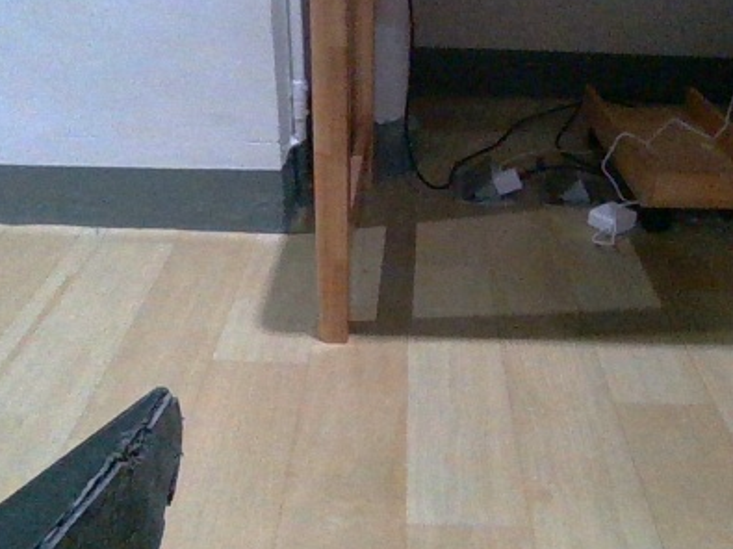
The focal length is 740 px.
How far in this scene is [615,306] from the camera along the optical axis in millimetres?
1030

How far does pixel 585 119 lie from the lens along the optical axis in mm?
1601

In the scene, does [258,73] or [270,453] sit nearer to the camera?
[270,453]

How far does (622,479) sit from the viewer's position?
2.468ft

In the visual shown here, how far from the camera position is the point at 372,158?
1.35 m

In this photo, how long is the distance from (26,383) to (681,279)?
2.980 ft

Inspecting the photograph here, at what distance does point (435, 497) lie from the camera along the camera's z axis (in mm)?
733

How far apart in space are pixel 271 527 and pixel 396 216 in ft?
2.14

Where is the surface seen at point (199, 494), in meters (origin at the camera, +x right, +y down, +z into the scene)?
(-0.164, 0.217, 0.741)

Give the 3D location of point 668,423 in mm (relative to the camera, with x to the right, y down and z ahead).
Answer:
(344, 170, 824)

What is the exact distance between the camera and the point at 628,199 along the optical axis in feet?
4.30

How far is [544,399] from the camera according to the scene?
859 mm

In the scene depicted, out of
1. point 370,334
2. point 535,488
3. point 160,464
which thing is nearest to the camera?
point 160,464

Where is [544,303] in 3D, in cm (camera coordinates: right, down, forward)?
(25.1, 4.0, 103.2)

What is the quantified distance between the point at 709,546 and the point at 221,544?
45.5 cm

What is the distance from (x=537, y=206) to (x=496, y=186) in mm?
90

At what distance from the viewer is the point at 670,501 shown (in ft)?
2.38

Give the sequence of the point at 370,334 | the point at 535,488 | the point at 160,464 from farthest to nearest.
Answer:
1. the point at 370,334
2. the point at 535,488
3. the point at 160,464

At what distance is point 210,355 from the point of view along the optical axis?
36.55 inches

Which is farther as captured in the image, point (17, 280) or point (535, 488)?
point (17, 280)

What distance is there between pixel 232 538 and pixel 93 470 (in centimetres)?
65.8

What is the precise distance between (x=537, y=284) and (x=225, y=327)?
44.7 centimetres

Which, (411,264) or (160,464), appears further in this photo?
(411,264)
